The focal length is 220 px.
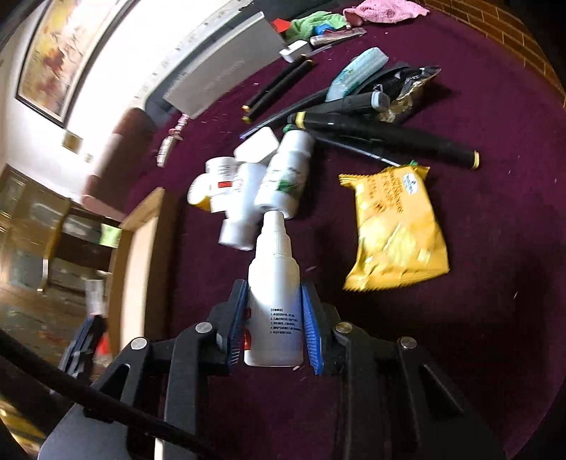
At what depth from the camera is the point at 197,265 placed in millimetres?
247

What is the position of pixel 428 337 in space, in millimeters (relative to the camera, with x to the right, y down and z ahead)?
(97, 64, 97)

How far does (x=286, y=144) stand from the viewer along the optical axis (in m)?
0.186

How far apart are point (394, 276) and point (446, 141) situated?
0.343 ft

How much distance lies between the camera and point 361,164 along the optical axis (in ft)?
0.550

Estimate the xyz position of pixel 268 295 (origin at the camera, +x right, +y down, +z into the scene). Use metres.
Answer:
(-0.001, 0.031, 0.102)

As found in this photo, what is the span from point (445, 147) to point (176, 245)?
32.7 centimetres

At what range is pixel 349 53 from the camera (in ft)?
0.750

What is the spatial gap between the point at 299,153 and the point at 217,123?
0.266 metres

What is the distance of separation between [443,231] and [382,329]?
0.077m

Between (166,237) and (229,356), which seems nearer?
(229,356)

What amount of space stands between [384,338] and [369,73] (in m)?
0.218

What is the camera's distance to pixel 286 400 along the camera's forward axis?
0.131m

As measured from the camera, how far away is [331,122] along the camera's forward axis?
142 millimetres

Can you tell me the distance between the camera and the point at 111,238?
6.164ft

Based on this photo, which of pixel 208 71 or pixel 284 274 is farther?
pixel 208 71

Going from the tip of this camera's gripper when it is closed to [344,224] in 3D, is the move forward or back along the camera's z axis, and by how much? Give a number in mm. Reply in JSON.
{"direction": "forward", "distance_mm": 31}

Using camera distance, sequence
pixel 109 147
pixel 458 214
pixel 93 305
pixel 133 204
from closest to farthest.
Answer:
pixel 458 214
pixel 93 305
pixel 133 204
pixel 109 147

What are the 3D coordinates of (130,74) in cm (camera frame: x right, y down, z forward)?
(-116.6, -129.7, 114.4)

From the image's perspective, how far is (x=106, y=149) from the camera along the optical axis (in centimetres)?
116.3

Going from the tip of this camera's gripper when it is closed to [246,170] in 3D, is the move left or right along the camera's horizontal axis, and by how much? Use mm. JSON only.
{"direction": "left", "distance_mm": 25}

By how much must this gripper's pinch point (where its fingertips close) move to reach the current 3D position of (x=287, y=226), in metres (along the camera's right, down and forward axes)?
(0.012, -0.041, 0.061)

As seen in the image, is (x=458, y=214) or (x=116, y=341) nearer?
(x=458, y=214)

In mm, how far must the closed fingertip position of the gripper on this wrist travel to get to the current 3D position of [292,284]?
25

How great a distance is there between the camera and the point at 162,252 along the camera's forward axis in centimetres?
27.3

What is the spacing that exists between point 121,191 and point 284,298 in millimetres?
1567

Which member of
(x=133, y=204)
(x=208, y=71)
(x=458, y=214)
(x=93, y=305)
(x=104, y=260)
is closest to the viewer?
(x=458, y=214)
